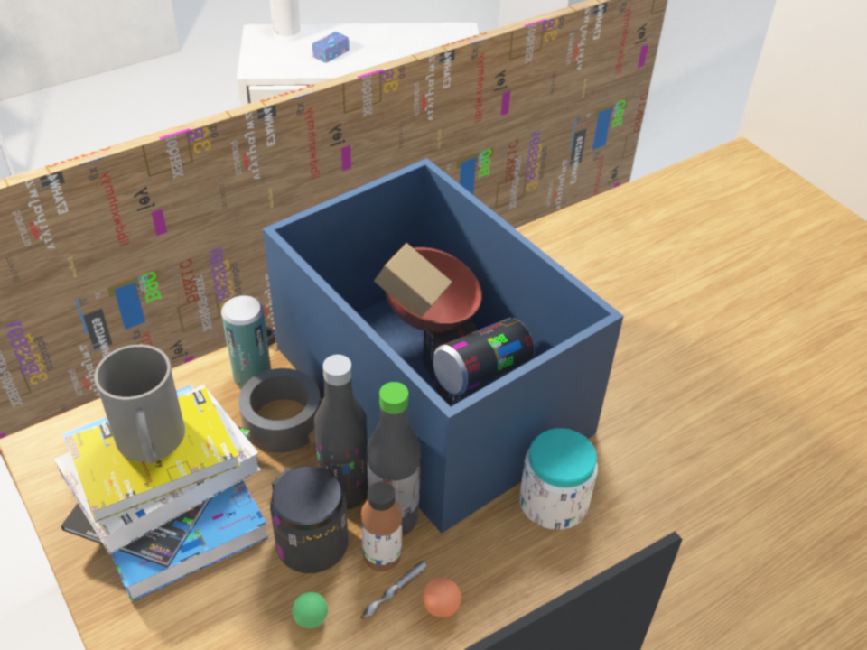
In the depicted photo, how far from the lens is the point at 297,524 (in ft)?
3.517

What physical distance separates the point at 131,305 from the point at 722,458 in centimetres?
94.5

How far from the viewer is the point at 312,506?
42.79 inches

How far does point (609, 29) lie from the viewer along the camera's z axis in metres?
1.820

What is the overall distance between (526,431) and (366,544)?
9.04 inches

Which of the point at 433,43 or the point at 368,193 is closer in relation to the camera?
the point at 368,193

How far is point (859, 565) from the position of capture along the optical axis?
1173mm

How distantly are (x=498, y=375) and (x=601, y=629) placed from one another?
0.568 meters

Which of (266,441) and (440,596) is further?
(266,441)

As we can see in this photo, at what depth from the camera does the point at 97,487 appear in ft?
3.623

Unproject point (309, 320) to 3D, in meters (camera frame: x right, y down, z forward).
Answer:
(-0.157, -0.005, 1.243)

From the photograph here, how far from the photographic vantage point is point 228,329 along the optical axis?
49.56 inches

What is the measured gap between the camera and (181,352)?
1.726 meters

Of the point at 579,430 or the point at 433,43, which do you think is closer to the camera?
the point at 579,430

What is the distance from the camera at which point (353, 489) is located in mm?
1182

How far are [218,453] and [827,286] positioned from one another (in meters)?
0.962

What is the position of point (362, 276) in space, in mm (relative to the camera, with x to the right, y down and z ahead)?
(-101, -69, 1402)

